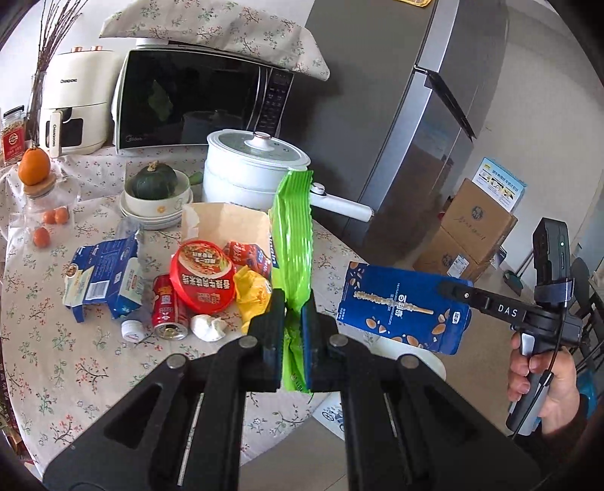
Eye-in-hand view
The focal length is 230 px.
Along the viewing direction, how far away is pixel column 310, row 124, in inches? Number only. 29.9
Along the viewing direction, how far away is pixel column 304, row 257, in inches? Number only. 4.6
Along the viewing direction, how far away is pixel column 161, row 239, in inches? Number only. 16.0
Along the viewing direction, how far away is pixel column 162, row 267, in inches? Number only. 14.3
Along the viewing direction, how far away is pixel column 170, row 369, in inches? Number only. 2.4
Along the viewing direction, how far away is pixel column 175, row 282, in inches? Number only. 11.1
How far from the camera would you say pixel column 161, row 102 is, in inches? Number only. 15.8
